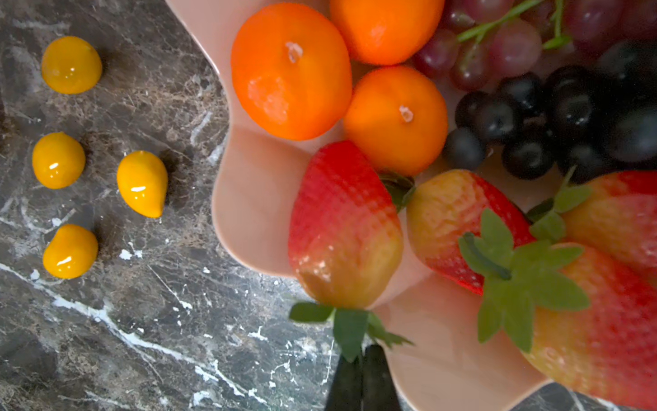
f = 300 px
The camera's distance to the spot at 550,51 is greater than its distance to the spot at 639,389 by 2.9 centimetres.
The spot at 550,51 and the strawberries at pixel 345,222 sit about 10.2 centimetres from each other.
From the camera, the kumquats at pixel 142,182 is more distant than the strawberries at pixel 345,222 by 10.2 centimetres.
The straight-line distance between the spot at 3,384 and the kumquats at pixel 142,182 is 30.3 centimetres.
Between the spot at 165,402 and the spot at 642,69, the one lying at greater depth is the spot at 165,402.
Of the spot at 526,363 and the spot at 3,384, the one with the larger depth is the spot at 3,384.
Measured from the camera, the spot at 396,110 is 10.9 centimetres away.
A straight line from the spot at 639,389 to the spot at 642,69 would be 8.5 centimetres long.
